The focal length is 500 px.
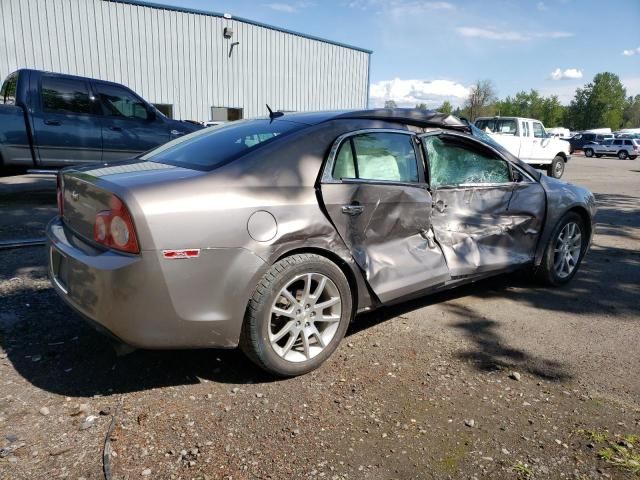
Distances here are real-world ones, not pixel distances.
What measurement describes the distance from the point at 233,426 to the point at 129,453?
19.5 inches

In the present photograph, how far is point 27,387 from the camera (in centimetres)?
280

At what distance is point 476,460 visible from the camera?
2.32 m

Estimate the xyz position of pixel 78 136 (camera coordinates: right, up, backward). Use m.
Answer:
(-3.93, 1.68, -8.12)

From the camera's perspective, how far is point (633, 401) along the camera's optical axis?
9.36 ft

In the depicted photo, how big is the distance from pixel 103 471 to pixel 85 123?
7.30m

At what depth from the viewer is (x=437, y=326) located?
3812 mm

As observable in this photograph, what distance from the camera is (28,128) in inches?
303

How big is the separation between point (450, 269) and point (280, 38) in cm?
2110

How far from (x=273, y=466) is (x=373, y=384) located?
2.96 feet

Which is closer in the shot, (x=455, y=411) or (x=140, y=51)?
(x=455, y=411)

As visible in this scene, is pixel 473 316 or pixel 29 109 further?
pixel 29 109

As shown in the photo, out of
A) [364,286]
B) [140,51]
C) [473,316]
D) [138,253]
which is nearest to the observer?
[138,253]

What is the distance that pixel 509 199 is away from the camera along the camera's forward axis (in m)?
4.27

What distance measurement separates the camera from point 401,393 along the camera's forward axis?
2.87 metres

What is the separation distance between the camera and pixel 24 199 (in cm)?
850

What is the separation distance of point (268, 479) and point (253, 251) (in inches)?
43.8

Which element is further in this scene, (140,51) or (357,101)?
(357,101)

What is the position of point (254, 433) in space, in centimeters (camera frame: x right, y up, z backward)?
(-32, -96, -247)

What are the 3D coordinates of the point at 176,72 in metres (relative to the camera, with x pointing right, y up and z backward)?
(-5.69, 6.64, -19.78)

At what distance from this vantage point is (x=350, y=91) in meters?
25.6

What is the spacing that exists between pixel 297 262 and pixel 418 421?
107 centimetres

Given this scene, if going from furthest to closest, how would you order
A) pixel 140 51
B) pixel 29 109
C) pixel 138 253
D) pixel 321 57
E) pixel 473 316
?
pixel 321 57 → pixel 140 51 → pixel 29 109 → pixel 473 316 → pixel 138 253
